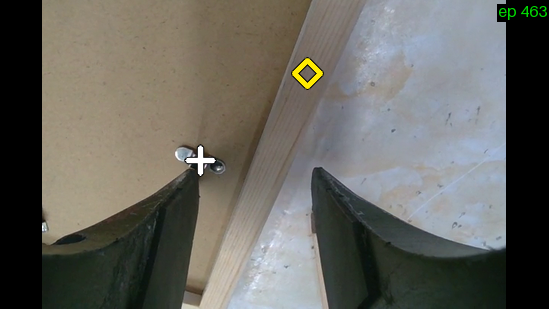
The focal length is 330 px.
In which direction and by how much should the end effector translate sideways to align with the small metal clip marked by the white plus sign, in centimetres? 2.4 centimetres to the left.
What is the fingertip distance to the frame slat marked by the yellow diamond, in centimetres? 5.3 centimetres.
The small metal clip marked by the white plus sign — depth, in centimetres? 14.7 centimetres.
